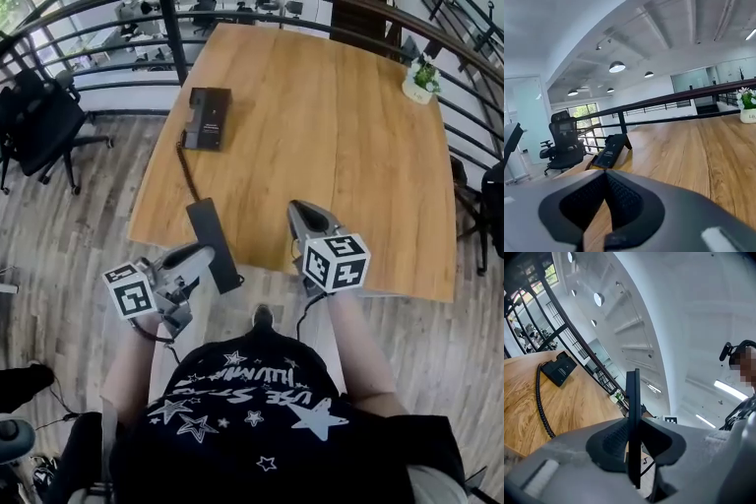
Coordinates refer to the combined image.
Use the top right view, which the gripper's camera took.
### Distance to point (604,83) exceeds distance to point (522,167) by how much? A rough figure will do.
14 feet behind.

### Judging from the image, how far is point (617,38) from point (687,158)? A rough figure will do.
Roughly 14 feet.

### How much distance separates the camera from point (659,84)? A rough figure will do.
I'd say 19 feet.

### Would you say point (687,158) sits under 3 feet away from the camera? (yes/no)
yes

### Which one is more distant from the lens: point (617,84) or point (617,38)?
Point (617,84) sits farther back.

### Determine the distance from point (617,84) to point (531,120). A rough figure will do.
Approximately 17 feet.

